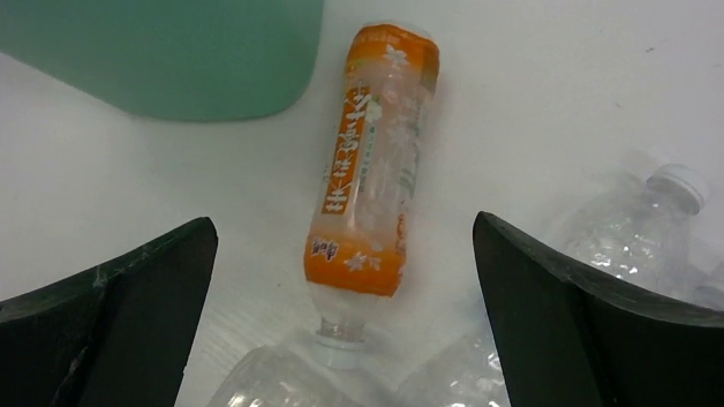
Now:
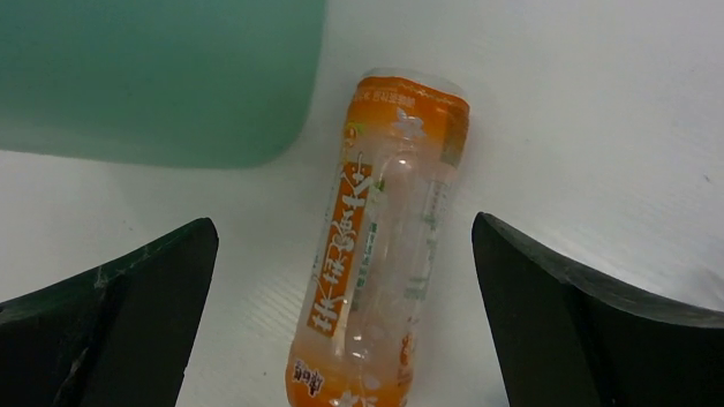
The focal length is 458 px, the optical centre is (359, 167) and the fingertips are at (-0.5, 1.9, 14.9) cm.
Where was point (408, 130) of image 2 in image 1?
[395, 60]
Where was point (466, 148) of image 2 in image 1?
[438, 85]
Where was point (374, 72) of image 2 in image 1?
[367, 24]
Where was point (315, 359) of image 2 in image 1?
[330, 232]
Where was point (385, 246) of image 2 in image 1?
[382, 144]
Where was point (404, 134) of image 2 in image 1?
[392, 62]
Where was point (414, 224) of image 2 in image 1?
[403, 129]
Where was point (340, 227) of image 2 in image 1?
[346, 136]
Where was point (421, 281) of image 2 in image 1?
[410, 175]
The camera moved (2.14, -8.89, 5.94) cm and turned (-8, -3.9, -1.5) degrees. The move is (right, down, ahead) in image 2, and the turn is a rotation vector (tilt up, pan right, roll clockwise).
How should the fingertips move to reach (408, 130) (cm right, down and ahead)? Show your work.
Match in image 1: (395, 60)
Lens distortion: small
Without the rotation = (395, 60) rotated by (8, 3.9, 1.5) degrees = (433, -10)
Disparity in y = -10 - 130 = -140 px
Pixels from centre = -10 - 167 = -177 px
Depth = (focal length · move down - pixels from centre · move ahead) / disparity = (458 · (-8.89) - (-177) · 5.94) / (-140) = (-4071.62 - (-1051.38)) / (-140) = -3020.24 / (-140) = 21.6 cm
Right of the camera = (x - centre x) · depth / focal length = (408 - 359) · 21.6 / 458 = 2.3 cm
Down from the camera = (y - centre y) · depth / focal length = (130 - 167) · 21.6 / 458 = -1.7 cm
Offset = (right, down, depth) - fingertips = (2.3, -1.7, 21.6) - (-0.5, 1.9, 14.9) = (2.8, -3.6, 6.7) cm
Would closing now pinch that exact spot? no
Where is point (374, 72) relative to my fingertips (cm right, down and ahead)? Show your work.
Match in image 1: (367, 24)
Lens distortion: small
Without the rotation = (367, 24) rotated by (8, 3.9, 1.5) degrees = (404, -50)
Disparity in y = -50 - 72 = -122 px
Pixels from centre = -50 - 167 = -217 px
Depth = (focal length · move down - pixels from centre · move ahead) / disparity = (458 · (-8.89) - (-217) · 5.94) / (-122) = (-4071.62 - (-1288.98)) / (-122) = -2782.64 / (-122) = 22.8 cm
Right of the camera = (x - centre x) · depth / focal length = (374 - 359) · 22.8 / 458 = 0.7 cm
Down from the camera = (y - centre y) · depth / focal length = (72 - 167) · 22.8 / 458 = -4.7 cm
Offset = (right, down, depth) - fingertips = (0.7, -4.7, 22.8) - (-0.5, 1.9, 14.9) = (1.2, -6.6, 7.9) cm
Would closing now pinch that exact spot? no
